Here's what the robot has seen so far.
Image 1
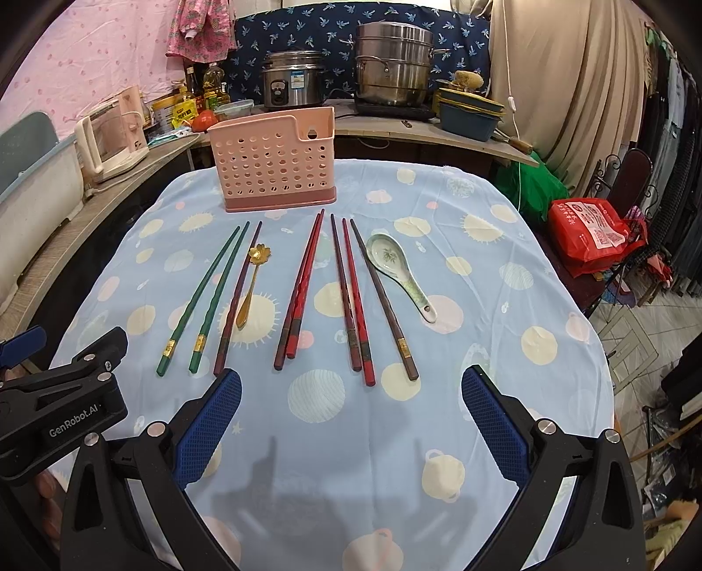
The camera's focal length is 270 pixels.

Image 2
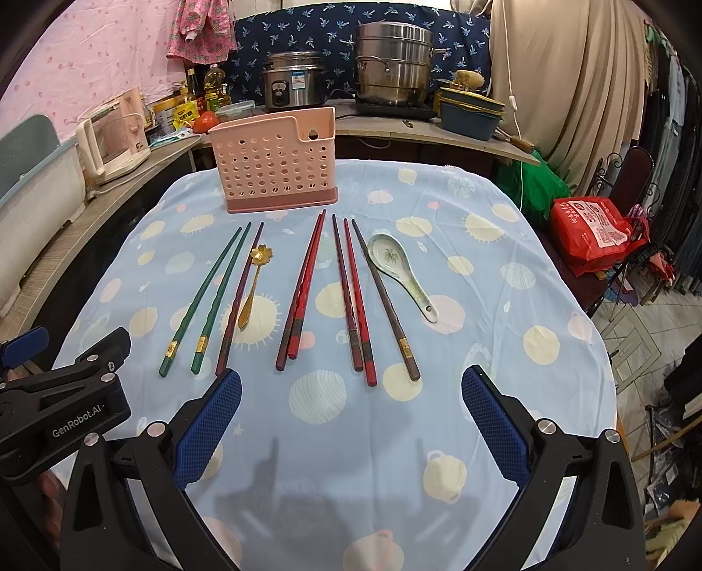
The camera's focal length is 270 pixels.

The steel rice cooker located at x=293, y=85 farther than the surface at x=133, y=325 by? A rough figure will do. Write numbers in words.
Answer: Five hundred seven millimetres.
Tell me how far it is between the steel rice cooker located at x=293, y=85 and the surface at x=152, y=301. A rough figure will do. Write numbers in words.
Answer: Nine hundred eight millimetres.
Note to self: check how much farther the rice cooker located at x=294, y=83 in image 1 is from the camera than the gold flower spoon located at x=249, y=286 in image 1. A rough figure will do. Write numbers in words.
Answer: Four hundred sixty-two millimetres.
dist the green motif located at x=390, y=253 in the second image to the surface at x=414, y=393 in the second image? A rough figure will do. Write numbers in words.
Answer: One hundred sixty millimetres.
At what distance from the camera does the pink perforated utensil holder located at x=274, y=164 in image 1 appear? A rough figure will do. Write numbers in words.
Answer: Three hundred forty-eight millimetres.
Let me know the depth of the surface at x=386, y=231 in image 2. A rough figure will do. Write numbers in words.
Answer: Three hundred fifty-two millimetres.
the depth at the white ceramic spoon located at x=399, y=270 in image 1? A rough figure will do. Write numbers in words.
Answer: Three hundred three millimetres.
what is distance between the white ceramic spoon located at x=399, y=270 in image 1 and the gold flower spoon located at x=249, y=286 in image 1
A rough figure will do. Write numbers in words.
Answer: One hundred sixty-eight millimetres.
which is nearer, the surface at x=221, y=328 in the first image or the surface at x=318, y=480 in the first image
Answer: The surface at x=318, y=480 in the first image.
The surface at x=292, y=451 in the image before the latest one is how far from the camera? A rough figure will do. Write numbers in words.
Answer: One hundred seventy-five millimetres.
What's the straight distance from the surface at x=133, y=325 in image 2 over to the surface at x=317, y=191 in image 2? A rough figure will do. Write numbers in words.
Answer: Three hundred twenty millimetres.
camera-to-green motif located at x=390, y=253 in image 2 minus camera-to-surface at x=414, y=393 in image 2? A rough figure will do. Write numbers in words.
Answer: Ninety-seven millimetres.
